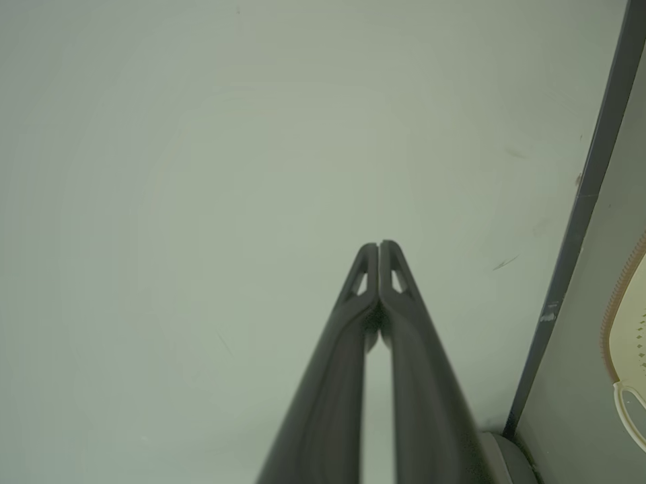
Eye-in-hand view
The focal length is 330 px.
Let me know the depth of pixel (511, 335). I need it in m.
0.812 m
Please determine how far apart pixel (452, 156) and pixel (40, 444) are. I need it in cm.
134.4 cm
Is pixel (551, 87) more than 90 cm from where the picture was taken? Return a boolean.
false
